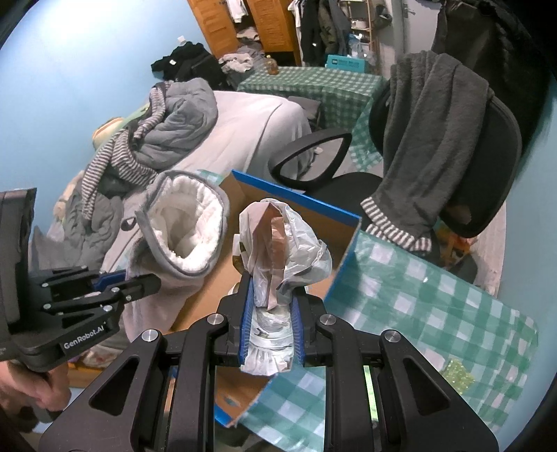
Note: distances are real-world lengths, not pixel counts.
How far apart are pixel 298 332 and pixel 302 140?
1.986 ft

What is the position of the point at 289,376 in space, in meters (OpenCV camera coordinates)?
(0.030, 0.227, 0.266)

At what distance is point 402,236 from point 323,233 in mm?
330

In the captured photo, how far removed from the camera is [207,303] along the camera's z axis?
0.358m

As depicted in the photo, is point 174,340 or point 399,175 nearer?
point 174,340

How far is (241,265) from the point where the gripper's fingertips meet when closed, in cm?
2.2

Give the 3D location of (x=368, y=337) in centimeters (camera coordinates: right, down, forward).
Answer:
(3.9, 4.4, 6.9)

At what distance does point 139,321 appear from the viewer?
18.5cm

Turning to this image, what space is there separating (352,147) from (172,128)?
1151 millimetres

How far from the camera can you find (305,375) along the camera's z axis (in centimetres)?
26.1

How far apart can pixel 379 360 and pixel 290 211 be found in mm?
84

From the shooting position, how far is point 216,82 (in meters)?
1.584

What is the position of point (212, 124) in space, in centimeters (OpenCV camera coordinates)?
(-32.1, -57.0, 108.5)

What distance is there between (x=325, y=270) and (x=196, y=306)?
32.3 cm

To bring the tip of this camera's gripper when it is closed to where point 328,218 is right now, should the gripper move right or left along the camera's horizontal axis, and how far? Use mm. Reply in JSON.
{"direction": "right", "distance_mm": 79}

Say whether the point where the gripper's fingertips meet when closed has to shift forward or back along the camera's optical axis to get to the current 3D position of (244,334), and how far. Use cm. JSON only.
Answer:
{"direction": "back", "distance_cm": 5.4}

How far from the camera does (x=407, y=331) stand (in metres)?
0.249

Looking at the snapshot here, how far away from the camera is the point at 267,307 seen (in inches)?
4.44

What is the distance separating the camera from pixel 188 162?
3.270ft

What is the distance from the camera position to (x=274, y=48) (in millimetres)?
1724

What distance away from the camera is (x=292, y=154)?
583 millimetres

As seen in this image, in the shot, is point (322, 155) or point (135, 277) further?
point (322, 155)

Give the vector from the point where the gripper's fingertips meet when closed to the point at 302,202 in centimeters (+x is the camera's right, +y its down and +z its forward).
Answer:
(4.5, -6.9, 16.5)

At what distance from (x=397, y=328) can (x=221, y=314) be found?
30.2 cm

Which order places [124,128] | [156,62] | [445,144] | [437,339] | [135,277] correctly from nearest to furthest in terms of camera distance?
1. [135,277]
2. [437,339]
3. [445,144]
4. [124,128]
5. [156,62]

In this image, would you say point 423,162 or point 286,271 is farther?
point 423,162

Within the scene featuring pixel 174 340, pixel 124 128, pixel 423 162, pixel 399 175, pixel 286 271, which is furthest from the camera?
pixel 124 128
